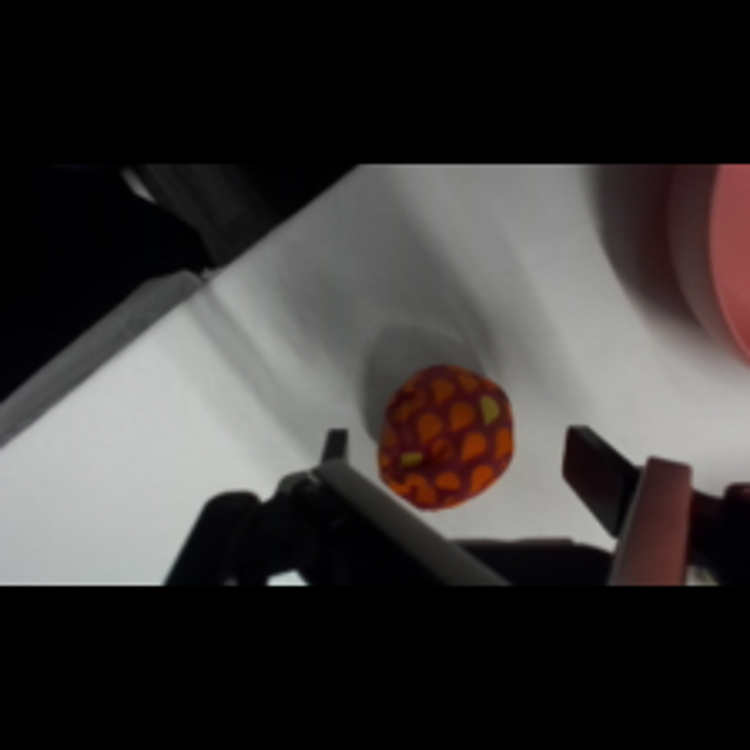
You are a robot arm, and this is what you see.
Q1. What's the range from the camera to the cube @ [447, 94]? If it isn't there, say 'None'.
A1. None

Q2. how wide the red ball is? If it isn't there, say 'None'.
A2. Approximately 0.056 m

